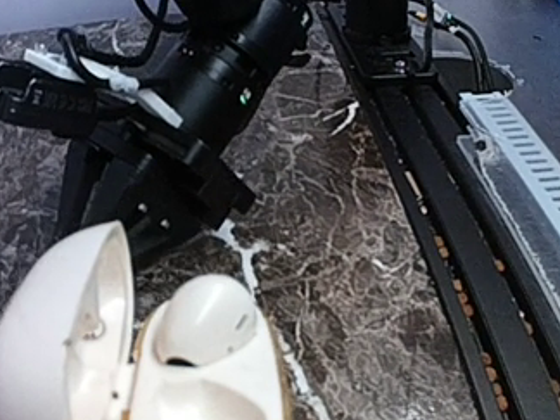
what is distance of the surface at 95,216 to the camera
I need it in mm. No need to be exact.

282mm

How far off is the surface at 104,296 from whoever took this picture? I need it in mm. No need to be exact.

89mm

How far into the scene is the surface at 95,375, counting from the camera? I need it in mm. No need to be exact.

77mm

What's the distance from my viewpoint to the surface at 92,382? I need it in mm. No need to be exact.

75mm

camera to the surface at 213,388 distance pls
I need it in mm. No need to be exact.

81mm

